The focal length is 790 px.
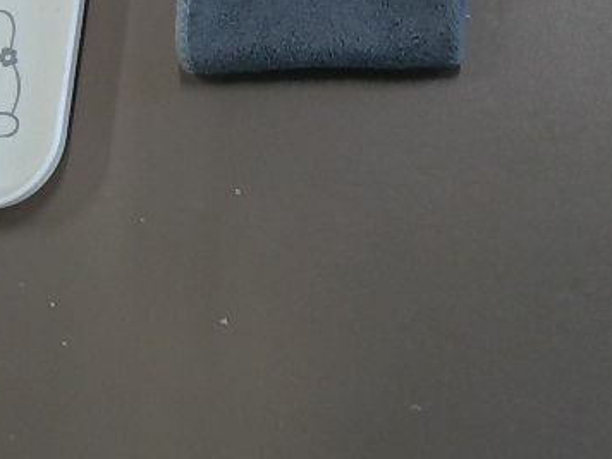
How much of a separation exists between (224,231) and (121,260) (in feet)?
0.16

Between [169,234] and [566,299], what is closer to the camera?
[566,299]

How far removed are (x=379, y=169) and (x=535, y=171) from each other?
63 millimetres

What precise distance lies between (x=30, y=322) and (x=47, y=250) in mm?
33

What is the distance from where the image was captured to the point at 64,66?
372mm

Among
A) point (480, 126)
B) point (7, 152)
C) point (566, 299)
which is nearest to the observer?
point (566, 299)

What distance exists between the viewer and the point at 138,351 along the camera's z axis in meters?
0.34

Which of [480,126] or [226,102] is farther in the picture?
[226,102]

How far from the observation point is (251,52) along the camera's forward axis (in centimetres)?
34.1

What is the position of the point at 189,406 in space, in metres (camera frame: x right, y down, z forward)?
(-0.048, 0.074, 0.331)

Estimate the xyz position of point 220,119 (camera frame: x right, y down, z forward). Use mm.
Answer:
(-38, -49, 352)

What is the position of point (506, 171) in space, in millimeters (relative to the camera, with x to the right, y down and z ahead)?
(80, -23, 319)

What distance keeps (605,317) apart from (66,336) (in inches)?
8.85

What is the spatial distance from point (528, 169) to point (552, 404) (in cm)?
9.2

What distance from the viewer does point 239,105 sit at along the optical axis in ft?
1.15

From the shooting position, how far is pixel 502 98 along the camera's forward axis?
1.066 feet

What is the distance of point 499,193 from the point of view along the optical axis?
1.044 ft

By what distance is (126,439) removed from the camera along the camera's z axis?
1.097 ft

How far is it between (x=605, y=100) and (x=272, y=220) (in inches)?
5.64

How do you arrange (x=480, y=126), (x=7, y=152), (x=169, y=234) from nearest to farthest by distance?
(x=480, y=126)
(x=169, y=234)
(x=7, y=152)

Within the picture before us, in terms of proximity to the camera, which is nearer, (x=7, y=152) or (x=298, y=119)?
(x=298, y=119)

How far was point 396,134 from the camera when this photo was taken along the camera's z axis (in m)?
0.33

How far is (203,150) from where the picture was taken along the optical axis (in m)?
0.35
